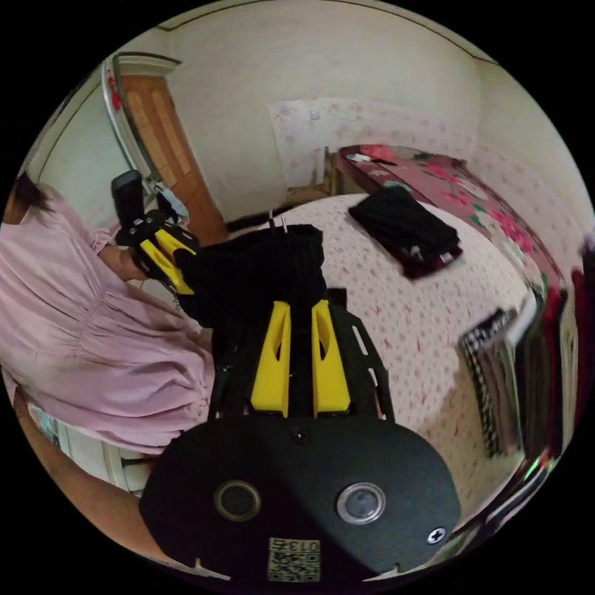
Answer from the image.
Find which of point <417, 372> and point <420, 276> lies farther from the camera.
(A) point <420, 276>
(B) point <417, 372>

A

What's the distance from my viewpoint to point <223, 214>?
(A) 48.1 centimetres
(B) 318.2 centimetres
(C) 169.5 centimetres
(D) 90.3 centimetres

C

In terms of distance to the camera, which is greater: point <383, 253> or point <202, 170>?
(A) point <202, 170>
(B) point <383, 253>

A

So is point <388, 227> further from the camera than 20 centimetres, would you say?
(A) Yes
(B) No

A

Point <416, 242> — depth?
(A) 23.8 centimetres
(B) 83.1 centimetres
(C) 36.1 centimetres
(D) 54.8 centimetres

C

Based on this photo, what's the distance between point <416, 242> and point <383, 253>?
(A) 1.7 centimetres
(B) 10.1 centimetres
(C) 5.6 centimetres
(D) 3.1 centimetres

B

